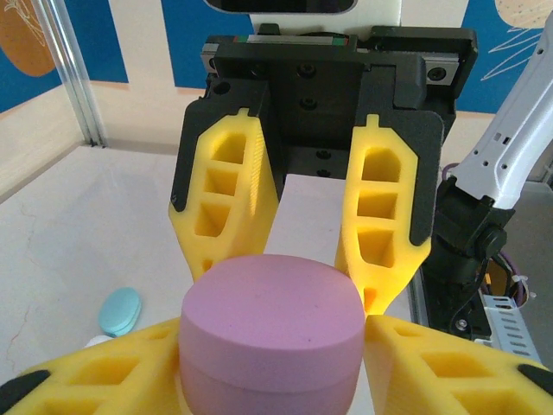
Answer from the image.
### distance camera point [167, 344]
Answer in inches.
Depth: 2.8 in.

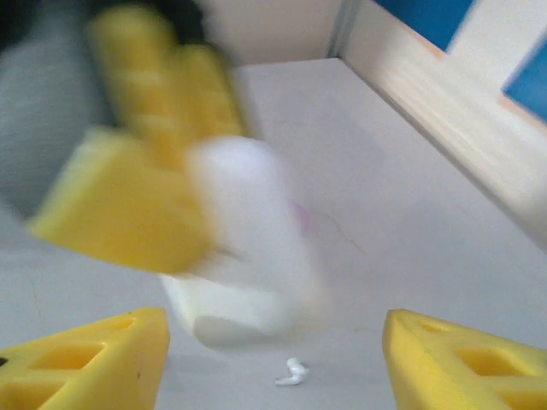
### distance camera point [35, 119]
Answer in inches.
Depth: 3.0 in.

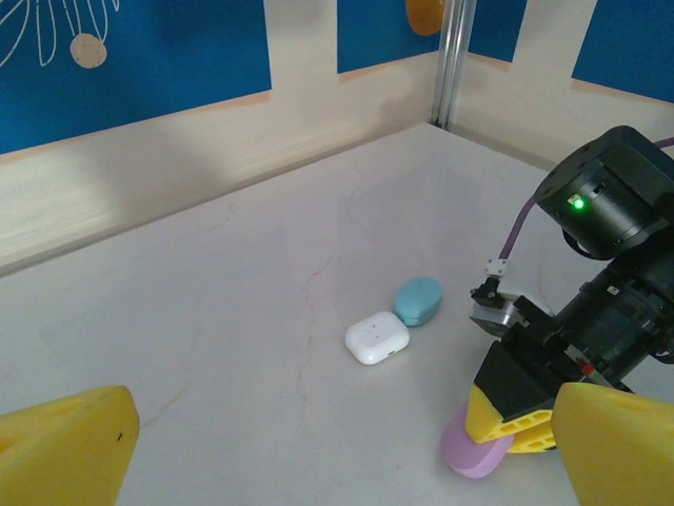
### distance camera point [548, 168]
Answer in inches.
Depth: 28.8 in.

